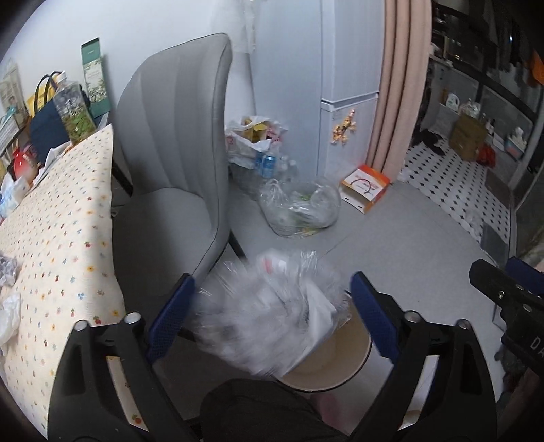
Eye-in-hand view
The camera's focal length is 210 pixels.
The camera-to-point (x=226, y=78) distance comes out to 0.332 m.
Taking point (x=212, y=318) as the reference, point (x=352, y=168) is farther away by 1.035 m.
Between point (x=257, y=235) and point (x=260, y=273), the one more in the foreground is point (x=260, y=273).
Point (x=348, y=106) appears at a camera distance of 0.762 m.
